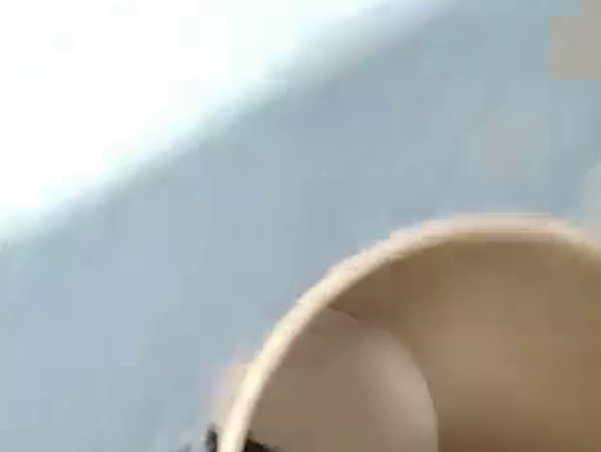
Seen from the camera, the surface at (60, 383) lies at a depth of 46.3 cm.
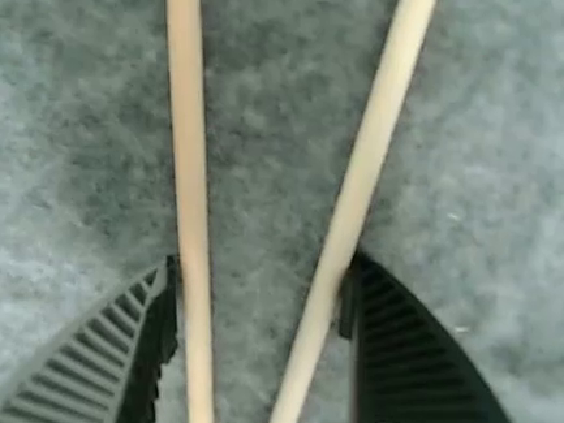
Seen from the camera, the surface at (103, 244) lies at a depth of 11.4 cm.
